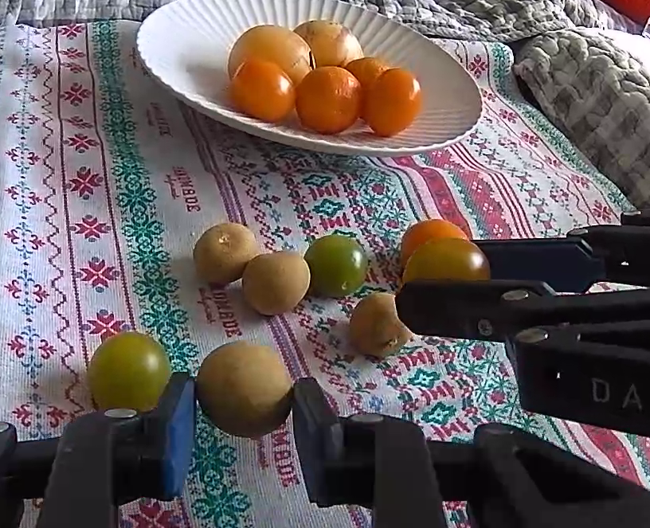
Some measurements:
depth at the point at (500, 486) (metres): 0.08
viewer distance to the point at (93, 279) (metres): 0.23
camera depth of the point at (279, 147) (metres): 0.32
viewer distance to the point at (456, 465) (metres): 0.10
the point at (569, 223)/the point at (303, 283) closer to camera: point at (303, 283)
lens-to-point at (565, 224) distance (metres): 0.34
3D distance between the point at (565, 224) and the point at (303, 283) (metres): 0.19
